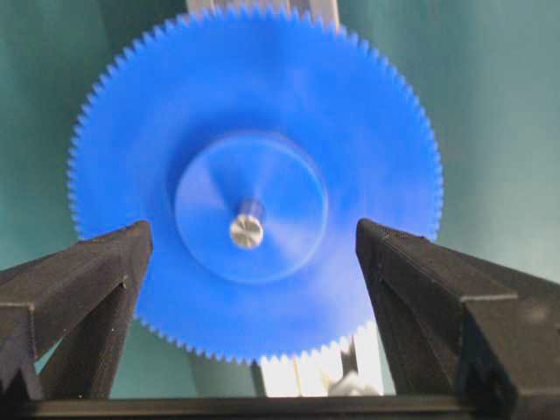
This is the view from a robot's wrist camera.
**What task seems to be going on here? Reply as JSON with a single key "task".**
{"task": "placing a gear on a shaft or removing it"}

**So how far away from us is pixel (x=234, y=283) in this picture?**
24.3cm

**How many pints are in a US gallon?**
8 pints

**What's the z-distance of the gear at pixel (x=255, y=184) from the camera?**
22.1cm

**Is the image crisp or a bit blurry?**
A bit blurry

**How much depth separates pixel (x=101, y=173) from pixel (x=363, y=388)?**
5.0cm

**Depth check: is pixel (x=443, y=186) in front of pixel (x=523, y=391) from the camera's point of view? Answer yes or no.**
No

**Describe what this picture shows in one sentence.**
A round blue toothed wheel with a raised centre and a metal shaft through its middle sits on a greenish surface, between two dark gripper fingers.

